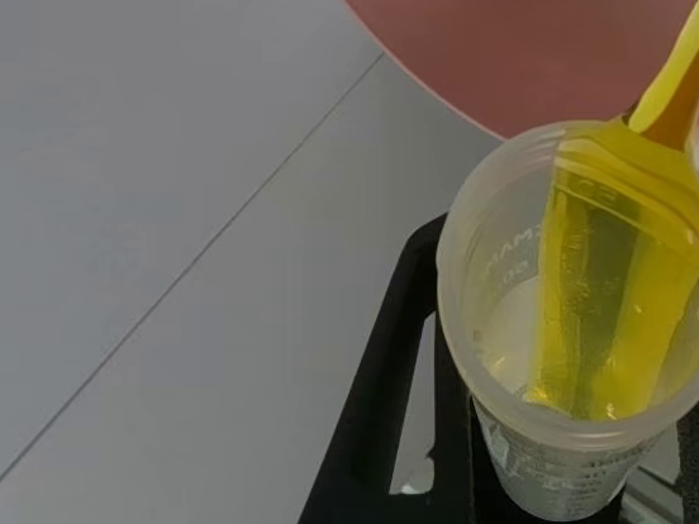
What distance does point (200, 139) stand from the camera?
0.39 meters

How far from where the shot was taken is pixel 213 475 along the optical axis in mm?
517

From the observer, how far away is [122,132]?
35.3 cm

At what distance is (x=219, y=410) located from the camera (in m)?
0.49

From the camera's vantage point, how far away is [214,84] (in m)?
0.38

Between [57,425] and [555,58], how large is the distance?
11.18 inches

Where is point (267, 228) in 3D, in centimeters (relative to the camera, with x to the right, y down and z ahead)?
(-4.1, -1.8, 45.5)

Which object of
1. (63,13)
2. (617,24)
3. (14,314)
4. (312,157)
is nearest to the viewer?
(617,24)

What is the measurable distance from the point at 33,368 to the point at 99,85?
13.1 centimetres

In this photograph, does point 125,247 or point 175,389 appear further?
point 175,389

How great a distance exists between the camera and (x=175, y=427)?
1.546ft

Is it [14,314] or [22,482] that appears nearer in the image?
[14,314]

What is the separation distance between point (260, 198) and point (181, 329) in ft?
0.26

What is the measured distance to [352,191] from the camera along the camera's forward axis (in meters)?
0.49

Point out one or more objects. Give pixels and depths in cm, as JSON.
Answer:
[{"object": "pink bowl", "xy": [404, 23], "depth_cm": 28.8}]

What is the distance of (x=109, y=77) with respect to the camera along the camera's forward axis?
1.093ft

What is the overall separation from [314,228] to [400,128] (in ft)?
0.27

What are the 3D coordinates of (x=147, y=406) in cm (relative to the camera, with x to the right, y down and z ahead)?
(-10.1, 7.5, 44.7)
